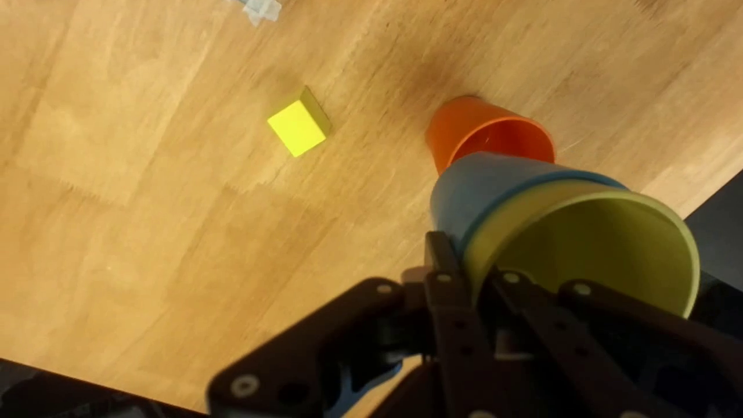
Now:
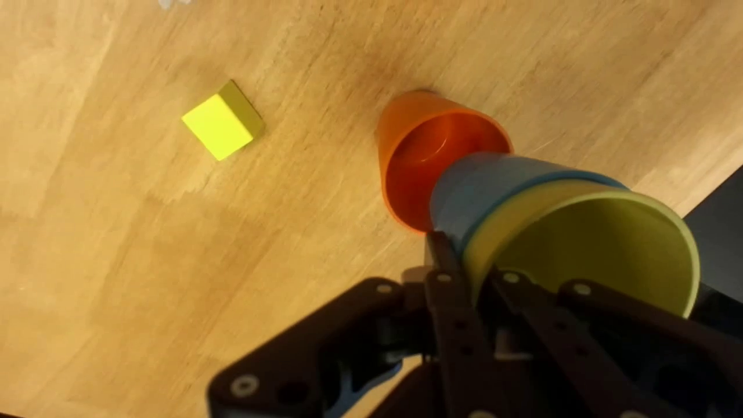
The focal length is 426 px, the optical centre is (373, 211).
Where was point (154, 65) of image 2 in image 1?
[241, 73]
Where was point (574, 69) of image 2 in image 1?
[603, 78]
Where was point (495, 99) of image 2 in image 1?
[532, 103]
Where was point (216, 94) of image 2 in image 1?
[298, 100]
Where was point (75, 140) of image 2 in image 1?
[168, 138]
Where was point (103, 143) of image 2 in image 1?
[192, 140]
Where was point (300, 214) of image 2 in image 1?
[355, 204]
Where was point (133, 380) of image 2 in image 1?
[196, 352]
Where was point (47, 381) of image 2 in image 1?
[122, 351]
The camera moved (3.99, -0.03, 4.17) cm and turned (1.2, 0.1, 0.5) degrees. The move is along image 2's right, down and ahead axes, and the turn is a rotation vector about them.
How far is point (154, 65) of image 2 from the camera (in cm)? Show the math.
Match in image 1: (241, 73)
Lens distortion: small
Without the rotation = (241, 73) rotated by (-1.2, -0.1, -0.5) degrees = (240, 84)
Shift in x = 240 − 154 = 86 px
Pixels from centre = 240 − 373 = -133 px
Depth = (focal length × move right − pixels from centre × move ahead) ÷ shift = (426 × 3.99 − (-133) × 4.17) ÷ 86 = (1699.74 − (-554.61)) ÷ 86 = 2254.35 ÷ 86 = 26.2 cm
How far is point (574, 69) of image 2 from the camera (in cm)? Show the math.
Match in image 1: (603, 78)
Lens distortion: small
Without the rotation = (603, 78) rotated by (-1.2, -0.1, -0.5) degrees = (599, 86)
Shift in x = 599 − 574 = 25 px
Pixels from centre = 599 − 373 = 226 px
Depth = (focal length × move right − pixels from centre × move ahead) ÷ shift = (426 × 3.99 − 226 × 4.17) ÷ 25 = (1699.74 − 942.42) ÷ 25 = 757.32 ÷ 25 = 30.3 cm
